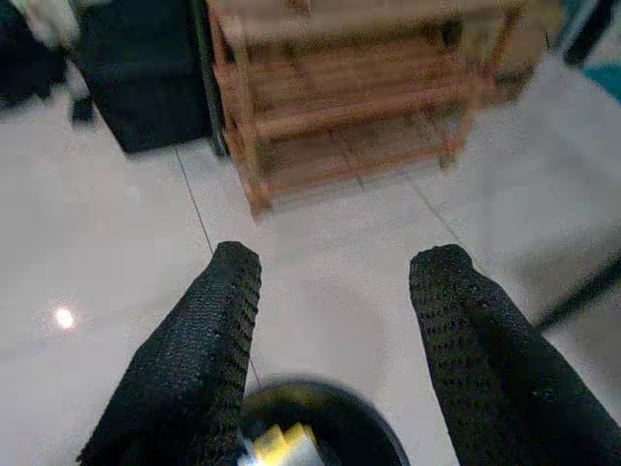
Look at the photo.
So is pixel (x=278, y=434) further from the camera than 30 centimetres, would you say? yes
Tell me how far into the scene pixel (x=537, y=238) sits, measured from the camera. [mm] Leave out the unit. 902
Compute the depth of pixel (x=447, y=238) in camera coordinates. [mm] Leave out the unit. 893
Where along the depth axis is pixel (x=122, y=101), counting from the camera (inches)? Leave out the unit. 34.2
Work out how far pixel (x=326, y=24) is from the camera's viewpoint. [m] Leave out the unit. 0.586
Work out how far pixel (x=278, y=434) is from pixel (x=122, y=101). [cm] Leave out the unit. 75.6
